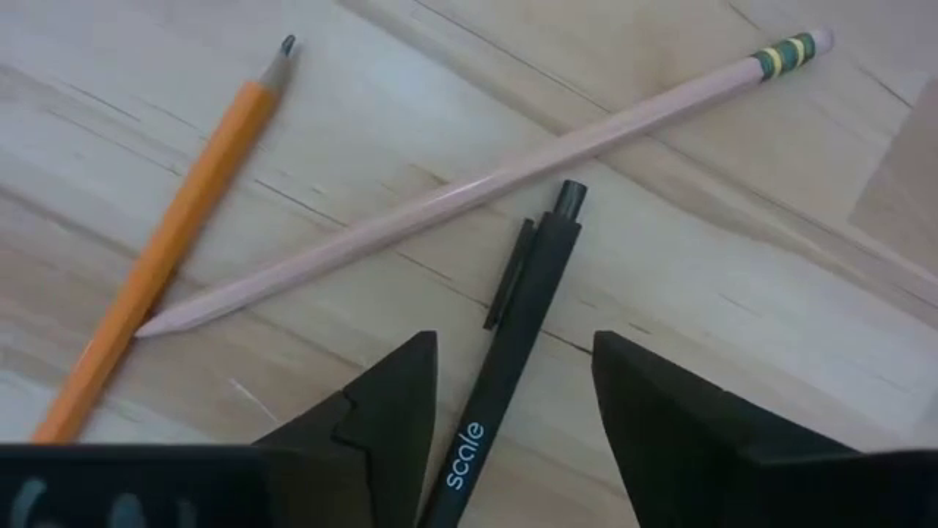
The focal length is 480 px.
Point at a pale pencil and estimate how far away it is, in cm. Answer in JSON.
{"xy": [484, 182], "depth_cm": 11.8}
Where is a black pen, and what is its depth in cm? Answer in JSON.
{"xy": [506, 345], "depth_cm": 11.9}
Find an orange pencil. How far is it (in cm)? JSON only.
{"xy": [169, 250], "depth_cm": 11.1}
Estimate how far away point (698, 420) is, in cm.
6.5
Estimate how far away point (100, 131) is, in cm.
11.1
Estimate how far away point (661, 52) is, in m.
0.119
